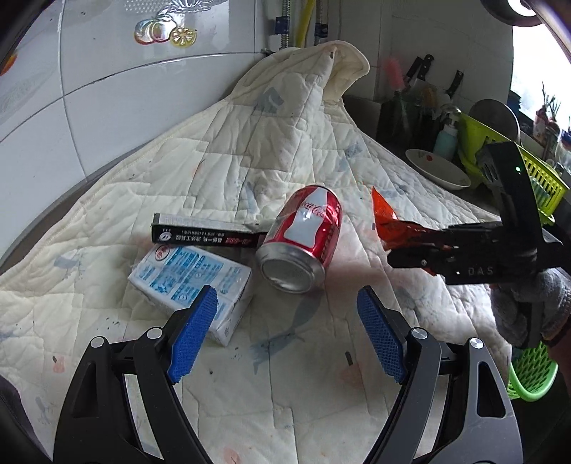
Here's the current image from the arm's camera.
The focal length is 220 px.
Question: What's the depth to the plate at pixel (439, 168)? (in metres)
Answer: 0.465 m

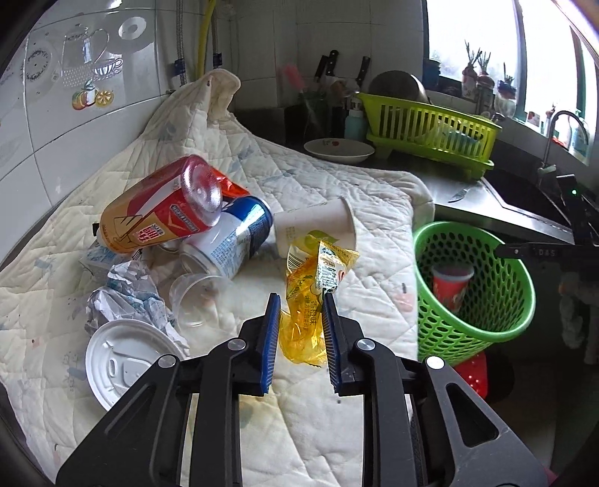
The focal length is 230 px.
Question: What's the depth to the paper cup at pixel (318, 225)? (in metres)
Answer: 0.239 m

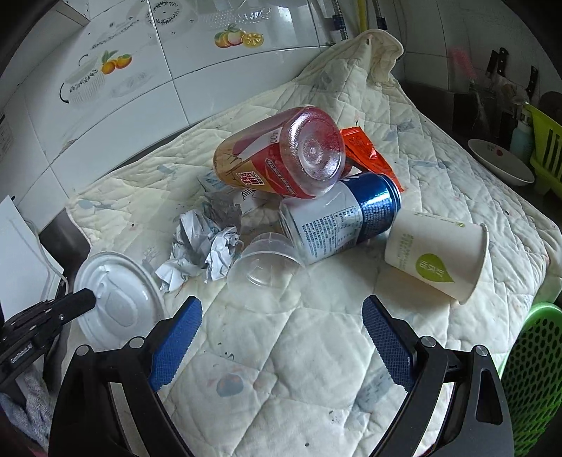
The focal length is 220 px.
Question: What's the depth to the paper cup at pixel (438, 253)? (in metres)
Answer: 0.128 m

